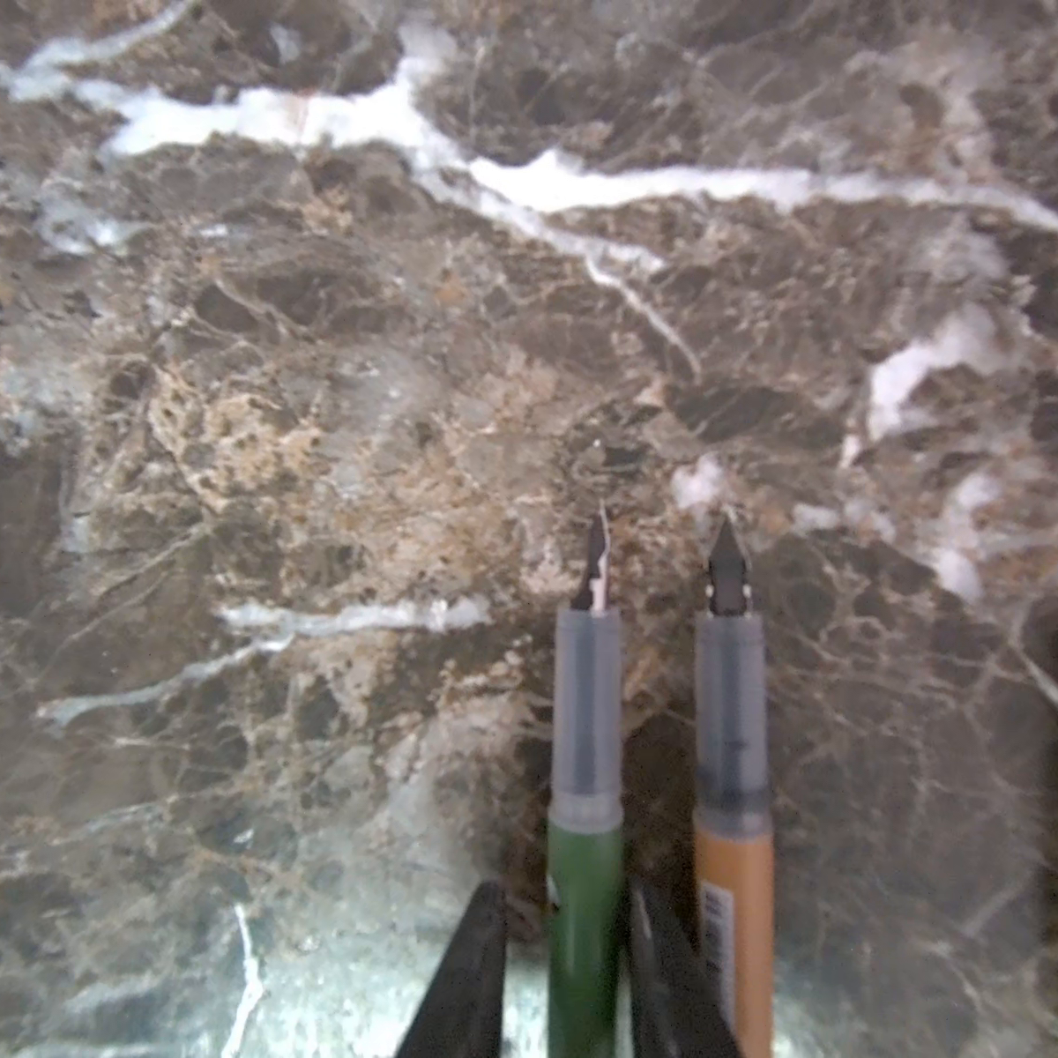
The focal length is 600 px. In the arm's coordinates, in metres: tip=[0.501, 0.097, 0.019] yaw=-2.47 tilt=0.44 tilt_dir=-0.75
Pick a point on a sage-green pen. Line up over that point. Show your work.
Sage-green pen: pixel (583, 843)
Spot straight below the gripper: (557, 868)
Gap right in the image ≈ 0.004 m
Gap up in the image ≈ 0.007 m
Image right, in the arm's axes = (cos(yaw), sin(yaw)) = (cos(-2.47), sin(-2.47)) = (-0.783, -0.622)
Image up, in the arm's axes = (-sin(yaw), cos(yaw)) = (0.622, -0.783)
Move = gap right × image right + gap up × image up = 0.004 × (-0.783, -0.622) + 0.007 × (0.622, -0.783) = (0.001, -0.008) m
New position = tip + move = (0.501, 0.097) + (0.001, -0.008) = (0.502, 0.089) m
Length of the move = √(0.001² + (-0.008)²) = 0.008 m
Lined up before the move (within 0.02 m)? 0.008 < 0.02, so yes
